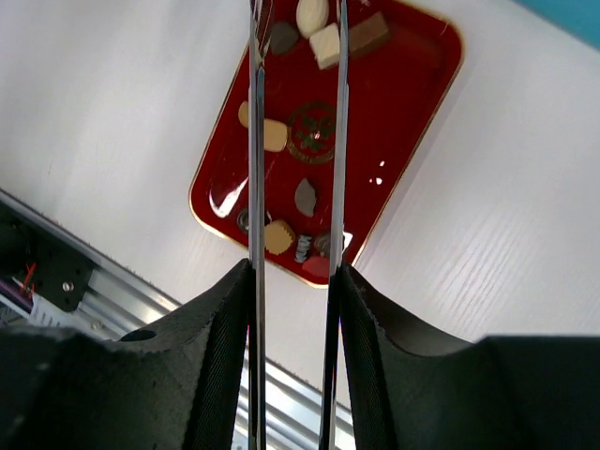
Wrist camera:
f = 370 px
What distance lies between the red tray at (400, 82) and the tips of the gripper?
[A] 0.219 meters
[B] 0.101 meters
A
